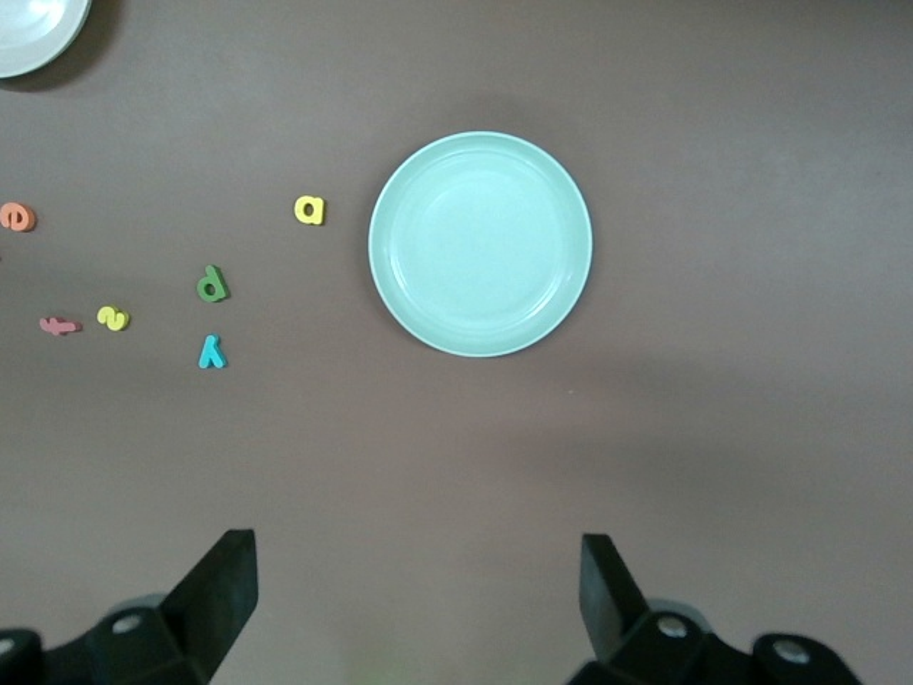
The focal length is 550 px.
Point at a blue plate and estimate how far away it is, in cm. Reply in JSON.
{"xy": [480, 236], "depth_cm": 50.5}
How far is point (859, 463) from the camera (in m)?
0.567
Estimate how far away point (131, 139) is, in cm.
49.6
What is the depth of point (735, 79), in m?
0.483
